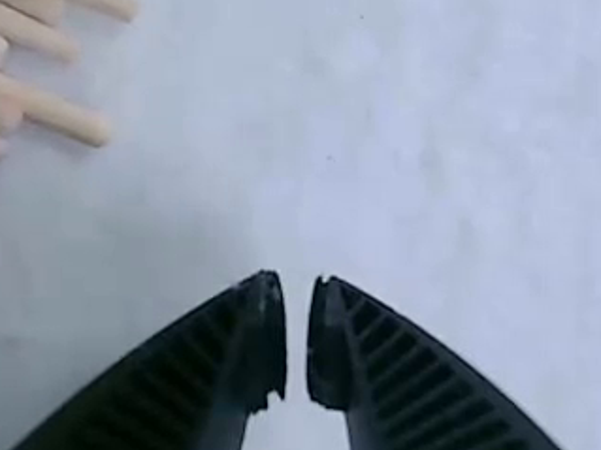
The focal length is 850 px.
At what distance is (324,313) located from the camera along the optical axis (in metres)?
0.12

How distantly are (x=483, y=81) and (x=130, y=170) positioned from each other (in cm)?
7.1

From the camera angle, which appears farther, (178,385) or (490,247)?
(490,247)

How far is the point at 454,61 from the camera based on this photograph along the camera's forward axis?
168 mm

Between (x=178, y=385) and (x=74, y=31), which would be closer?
(x=178, y=385)

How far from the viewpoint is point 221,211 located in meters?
0.15

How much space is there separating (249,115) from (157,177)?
0.02 meters

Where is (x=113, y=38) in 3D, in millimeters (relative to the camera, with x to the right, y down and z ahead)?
(-34, -34, 155)

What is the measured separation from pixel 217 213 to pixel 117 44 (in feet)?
0.12

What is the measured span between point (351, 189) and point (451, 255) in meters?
0.02

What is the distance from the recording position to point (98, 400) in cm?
10.4

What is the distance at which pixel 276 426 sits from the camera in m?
0.15

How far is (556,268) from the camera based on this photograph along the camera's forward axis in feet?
0.54

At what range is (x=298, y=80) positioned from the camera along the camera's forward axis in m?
0.16

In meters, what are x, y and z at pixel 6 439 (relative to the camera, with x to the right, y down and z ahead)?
(-0.048, 0.035, 0.144)

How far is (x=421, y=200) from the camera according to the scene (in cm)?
16.2

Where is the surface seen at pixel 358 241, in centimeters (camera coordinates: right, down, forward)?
(1.1, 0.3, 15.9)

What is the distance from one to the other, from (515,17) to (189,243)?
0.265ft

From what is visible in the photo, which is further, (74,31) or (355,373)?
(74,31)

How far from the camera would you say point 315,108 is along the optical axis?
0.528 feet
